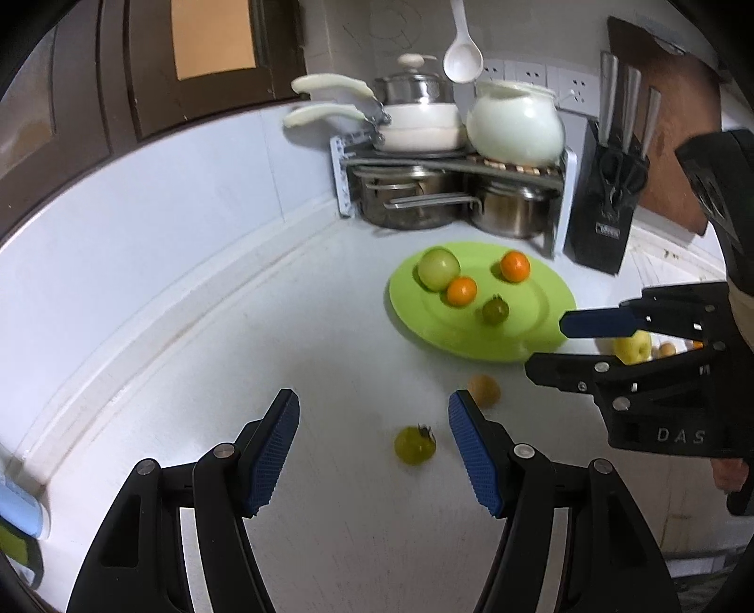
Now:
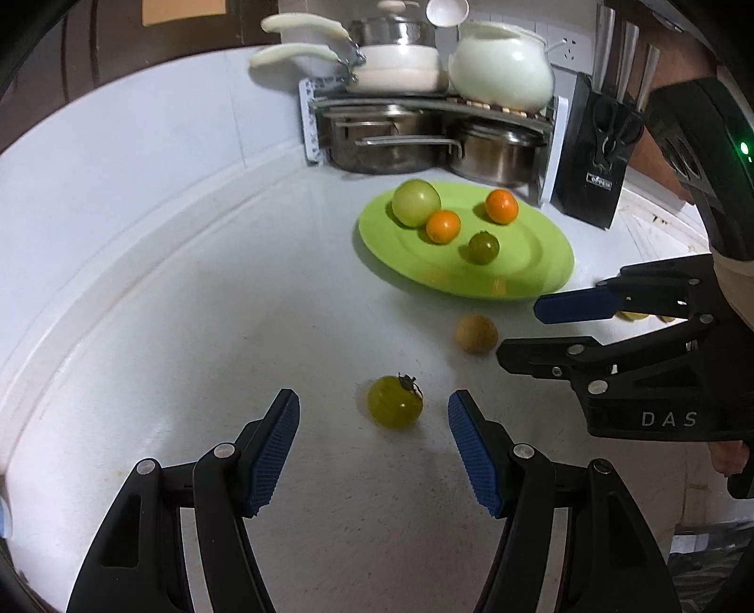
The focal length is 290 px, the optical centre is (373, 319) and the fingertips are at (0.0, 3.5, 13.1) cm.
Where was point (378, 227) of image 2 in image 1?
[405, 290]
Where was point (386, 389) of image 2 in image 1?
[408, 436]
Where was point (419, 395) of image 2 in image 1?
[433, 441]
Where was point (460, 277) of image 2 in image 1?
[474, 339]
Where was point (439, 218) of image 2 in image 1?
[458, 285]
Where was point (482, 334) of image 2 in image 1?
[488, 391]
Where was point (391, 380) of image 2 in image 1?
[412, 430]
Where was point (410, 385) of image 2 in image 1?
[427, 433]
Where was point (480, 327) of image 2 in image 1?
[487, 386]
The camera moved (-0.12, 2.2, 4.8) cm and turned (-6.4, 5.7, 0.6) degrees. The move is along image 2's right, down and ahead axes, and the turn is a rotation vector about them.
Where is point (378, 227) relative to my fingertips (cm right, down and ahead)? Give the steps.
In image 1: (405, 290)
Lens distortion: too large to triangulate
Depth by eye ≈ 27.1 cm
Right of the camera ≈ 0.4 cm
Down from the camera ≈ -8.9 cm
Offset = (right, down, depth) - fingertips = (0.4, -8.9, 27.1) - (0.0, 3.5, 13.1) = (0.4, -12.4, 14.0) cm
Would closing now pinch that exact spot? no
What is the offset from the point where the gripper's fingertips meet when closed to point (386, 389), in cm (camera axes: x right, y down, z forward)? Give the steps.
In image 1: (408, 436)
Lens distortion: too large to triangulate
Depth by eye ≈ 14.6 cm
Right of the camera = (x - centre x) · depth / focal length = (386 - 373) · 14.6 / 290 = 0.7 cm
Down from the camera = (y - centre y) · depth / focal length = (389 - 319) · 14.6 / 290 = 3.5 cm
Offset = (right, down, depth) - fingertips = (0.7, 3.5, 14.6) - (0.0, 3.5, 13.1) = (0.7, 0.0, 1.5) cm
Would closing now pinch that exact spot? maybe
